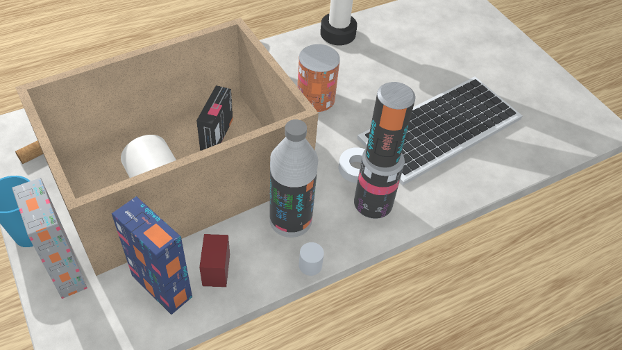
Of the two, the spot at (421,248) and the can at pixel (389,123), which is closest to the camera?
The can at pixel (389,123).
Which one is less deep in the scene, the box at pixel (215,118) or the spot at (384,294)?
The box at pixel (215,118).
Please tell me whether the cylinder at pixel (311,258) or the spot at (39,218) is farther from the camera.
The cylinder at pixel (311,258).
How far is the box at pixel (215,118) located from the can at pixel (389,123)?
Approximately 32.5 centimeters.
Where along the depth axis is the bottle at pixel (292,182), counting from the camera?
Approximately 89.0 centimeters.
